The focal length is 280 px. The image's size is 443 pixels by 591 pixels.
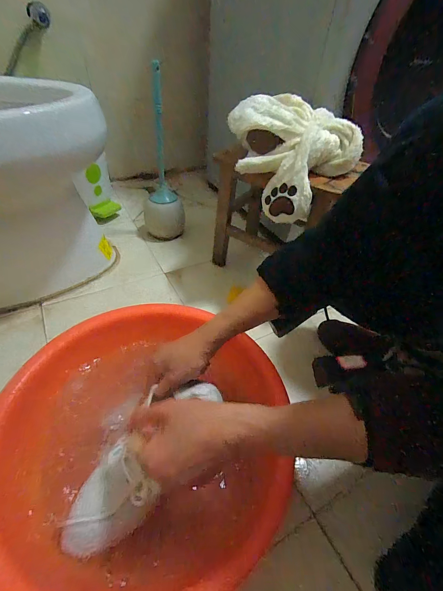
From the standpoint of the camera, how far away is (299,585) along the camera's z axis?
0.385 metres

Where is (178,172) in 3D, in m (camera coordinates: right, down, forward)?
(-0.189, -0.536, 1.219)

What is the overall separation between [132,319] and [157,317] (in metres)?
0.042

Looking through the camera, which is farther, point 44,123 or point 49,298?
point 49,298

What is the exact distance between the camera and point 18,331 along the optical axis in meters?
0.609

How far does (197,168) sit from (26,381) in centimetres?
110.5

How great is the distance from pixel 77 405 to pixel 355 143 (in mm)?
657

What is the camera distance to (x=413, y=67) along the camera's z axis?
0.651 meters

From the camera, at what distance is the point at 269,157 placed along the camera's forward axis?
1.700ft

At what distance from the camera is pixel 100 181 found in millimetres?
917

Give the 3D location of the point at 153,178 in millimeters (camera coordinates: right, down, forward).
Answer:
(-288, -496, 1180)

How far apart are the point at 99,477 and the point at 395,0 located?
964 millimetres

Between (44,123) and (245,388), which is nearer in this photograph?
(245,388)

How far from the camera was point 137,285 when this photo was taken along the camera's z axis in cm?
74.0

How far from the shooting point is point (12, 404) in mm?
378

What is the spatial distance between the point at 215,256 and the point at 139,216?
34.7 cm

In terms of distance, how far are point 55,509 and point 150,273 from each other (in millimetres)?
550

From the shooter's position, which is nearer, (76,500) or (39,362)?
(76,500)

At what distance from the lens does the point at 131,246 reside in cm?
84.7

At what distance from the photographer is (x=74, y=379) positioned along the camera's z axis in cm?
43.3

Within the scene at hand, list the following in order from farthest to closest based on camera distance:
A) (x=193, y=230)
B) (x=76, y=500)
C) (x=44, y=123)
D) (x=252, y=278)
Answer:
1. (x=193, y=230)
2. (x=252, y=278)
3. (x=44, y=123)
4. (x=76, y=500)

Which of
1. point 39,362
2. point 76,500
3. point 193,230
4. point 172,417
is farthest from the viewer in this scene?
point 193,230

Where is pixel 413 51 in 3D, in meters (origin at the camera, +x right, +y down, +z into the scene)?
(0.432, -0.547, 0.626)
